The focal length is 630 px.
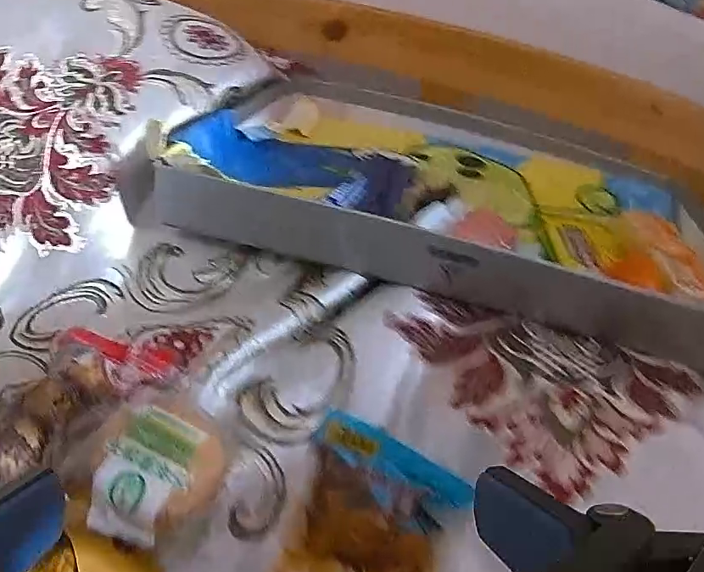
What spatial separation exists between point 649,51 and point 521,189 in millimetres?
217

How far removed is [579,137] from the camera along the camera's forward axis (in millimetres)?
503

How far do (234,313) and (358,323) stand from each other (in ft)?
0.21

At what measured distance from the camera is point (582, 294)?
0.29m

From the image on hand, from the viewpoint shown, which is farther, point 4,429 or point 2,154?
point 2,154

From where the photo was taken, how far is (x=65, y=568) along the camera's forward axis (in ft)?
0.59

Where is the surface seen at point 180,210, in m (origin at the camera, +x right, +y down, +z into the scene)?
(-0.093, -0.042, 0.336)

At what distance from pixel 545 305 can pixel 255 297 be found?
147mm

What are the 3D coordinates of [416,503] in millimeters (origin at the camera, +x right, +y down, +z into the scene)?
(26, 83, 234)

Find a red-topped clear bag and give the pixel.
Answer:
(85, 388)

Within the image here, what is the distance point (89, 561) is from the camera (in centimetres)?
18.2

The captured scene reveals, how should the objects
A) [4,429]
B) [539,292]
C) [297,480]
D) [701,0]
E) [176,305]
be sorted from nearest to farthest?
1. [4,429]
2. [297,480]
3. [539,292]
4. [176,305]
5. [701,0]

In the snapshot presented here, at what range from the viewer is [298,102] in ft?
1.71

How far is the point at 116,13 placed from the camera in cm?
42.1

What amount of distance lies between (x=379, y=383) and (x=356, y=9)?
36.9cm

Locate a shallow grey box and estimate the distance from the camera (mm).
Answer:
(441, 252), 304 mm

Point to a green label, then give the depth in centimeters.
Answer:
[160,463], 19.9 centimeters

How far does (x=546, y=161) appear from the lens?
50.7 cm

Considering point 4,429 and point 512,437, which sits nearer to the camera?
point 4,429

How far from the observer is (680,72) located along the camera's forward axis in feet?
1.70
